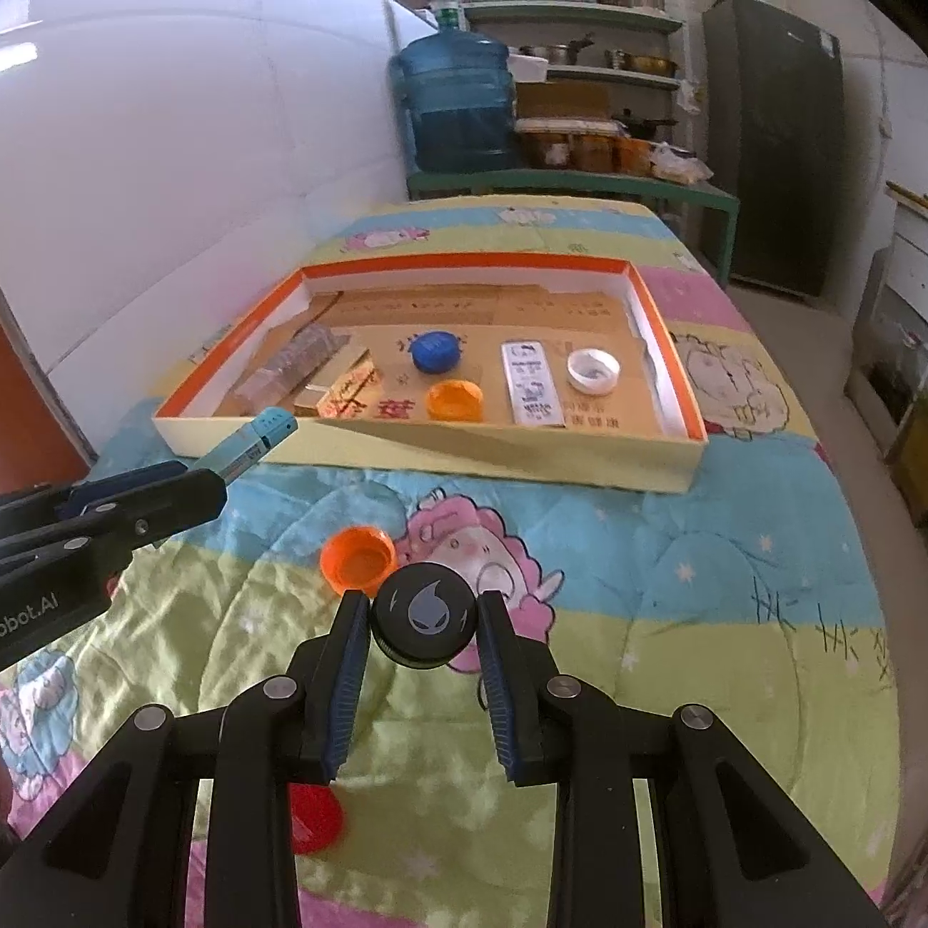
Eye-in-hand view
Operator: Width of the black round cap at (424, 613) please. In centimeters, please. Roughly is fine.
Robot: 3 centimeters.
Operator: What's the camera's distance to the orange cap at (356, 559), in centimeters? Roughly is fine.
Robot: 18 centimeters.
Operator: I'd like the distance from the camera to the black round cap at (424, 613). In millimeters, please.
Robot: 116 millimeters.
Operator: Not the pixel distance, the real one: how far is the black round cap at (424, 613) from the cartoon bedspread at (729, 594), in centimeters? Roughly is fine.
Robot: 13 centimeters.
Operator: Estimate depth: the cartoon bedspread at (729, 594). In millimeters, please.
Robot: 147 millimeters.
